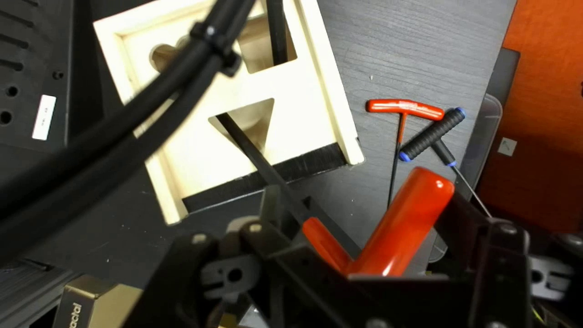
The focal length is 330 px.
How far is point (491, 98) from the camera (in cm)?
84.0
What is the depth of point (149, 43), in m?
0.218
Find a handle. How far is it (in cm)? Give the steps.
Pixel: (454, 116)
Edge pixels: (401, 158), (463, 109)
Span in pixels = sqrt((463 - 401)**2 + (158 - 109)**2) = 79 px
Physical span ~ 8.0 cm
Depth = focal length * physical span / span in pixels = 330 * 8.0 / 79 = 33.4 cm
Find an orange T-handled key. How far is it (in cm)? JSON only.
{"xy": [406, 107], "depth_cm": 34.0}
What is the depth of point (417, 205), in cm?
14.3
